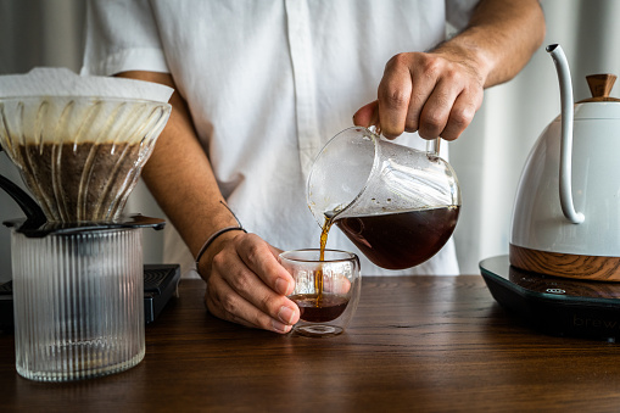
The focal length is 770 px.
Question: Of the double-walled glass cup and the black bracelet, is the latter farther from the camera?
Answer: Yep.

Question: Of the kettle spout and the ribbed glass carafe, is the latter farther from the camera?
Answer: Nope.

Question: Of the spot at x=597, y=171 and the spot at x=260, y=77, is the latter farther from the camera?
Answer: Yep.

Question: Of the spot at x=267, y=268 and the spot at x=39, y=234, is the latter farther from the camera?
Answer: Nope.

Question: Give the 3D distance separating the double-walled glass cup at x=323, y=289 and the kettle spout at x=565, y=134. [inches] Round it. Digits only.
Answer: 9

Question: In three-dimensional space, how far apart are the ribbed glass carafe at x=78, y=303 and the black bracelet at x=213, y=239? [inches] Round it. Digits only.
Answer: 9

